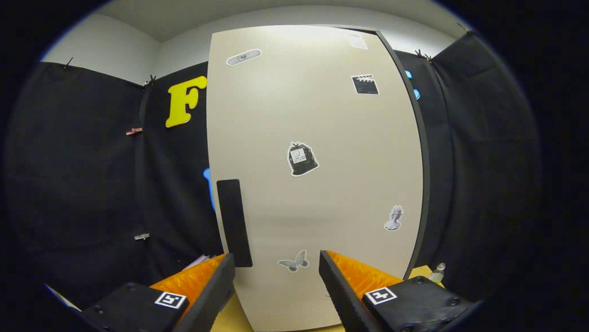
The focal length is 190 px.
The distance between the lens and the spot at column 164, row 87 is 0.764 meters.
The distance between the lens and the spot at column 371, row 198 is 0.242 meters.
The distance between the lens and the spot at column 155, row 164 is 0.744 meters.
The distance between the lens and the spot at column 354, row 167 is 0.242 meters.
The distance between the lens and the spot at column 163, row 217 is 0.725 meters.
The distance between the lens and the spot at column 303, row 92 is 0.242 meters.
